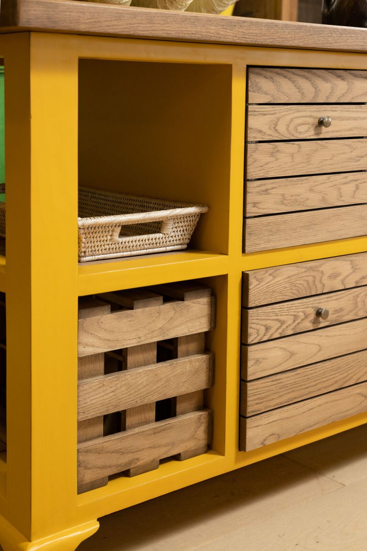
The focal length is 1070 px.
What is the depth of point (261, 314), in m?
1.712
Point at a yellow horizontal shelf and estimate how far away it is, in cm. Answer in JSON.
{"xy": [149, 271], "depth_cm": 159.2}
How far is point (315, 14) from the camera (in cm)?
207.4
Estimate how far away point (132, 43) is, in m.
1.503
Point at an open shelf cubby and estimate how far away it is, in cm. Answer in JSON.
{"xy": [159, 137], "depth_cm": 177.9}
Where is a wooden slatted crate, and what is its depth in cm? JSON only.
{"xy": [142, 379], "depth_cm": 163.1}
